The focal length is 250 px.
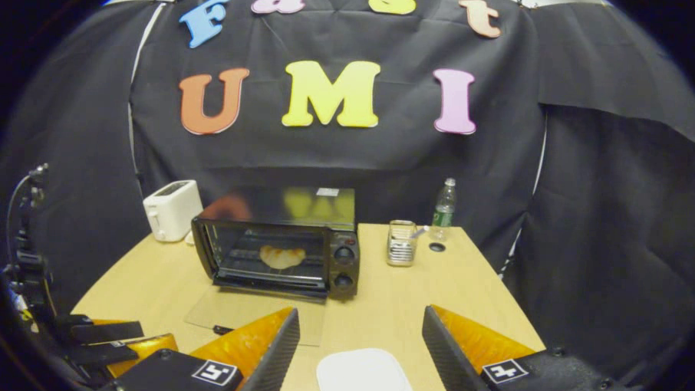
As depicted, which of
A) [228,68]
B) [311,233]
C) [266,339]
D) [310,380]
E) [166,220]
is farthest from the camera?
[228,68]

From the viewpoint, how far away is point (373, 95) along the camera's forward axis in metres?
0.851

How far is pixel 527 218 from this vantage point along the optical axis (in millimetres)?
946

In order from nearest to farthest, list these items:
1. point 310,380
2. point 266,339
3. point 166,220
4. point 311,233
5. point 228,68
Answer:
point 266,339
point 310,380
point 311,233
point 166,220
point 228,68

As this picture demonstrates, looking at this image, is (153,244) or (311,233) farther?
(153,244)

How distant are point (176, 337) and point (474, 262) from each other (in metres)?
0.739

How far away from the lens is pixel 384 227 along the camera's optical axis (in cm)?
79.4

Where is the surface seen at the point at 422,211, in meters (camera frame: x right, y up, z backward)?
(0.301, -0.069, -0.960)

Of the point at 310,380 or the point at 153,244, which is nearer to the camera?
the point at 310,380

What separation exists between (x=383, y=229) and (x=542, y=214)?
2.470ft

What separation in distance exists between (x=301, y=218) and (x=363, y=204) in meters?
0.524

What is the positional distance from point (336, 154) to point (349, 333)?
0.699 meters

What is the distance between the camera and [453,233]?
2.505 feet

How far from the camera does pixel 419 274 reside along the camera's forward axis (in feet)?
1.797

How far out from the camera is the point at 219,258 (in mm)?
477

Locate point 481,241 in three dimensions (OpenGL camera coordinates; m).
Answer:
(0.623, -0.234, -1.008)

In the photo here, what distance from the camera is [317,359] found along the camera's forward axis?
310 millimetres

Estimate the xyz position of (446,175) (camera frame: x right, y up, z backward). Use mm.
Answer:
(387, 97, -918)

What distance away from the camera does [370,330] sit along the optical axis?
0.377m

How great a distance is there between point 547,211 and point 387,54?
3.257 feet

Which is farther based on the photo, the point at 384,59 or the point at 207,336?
the point at 384,59

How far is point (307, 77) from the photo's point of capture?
2.708 feet

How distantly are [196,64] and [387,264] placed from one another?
3.692 ft
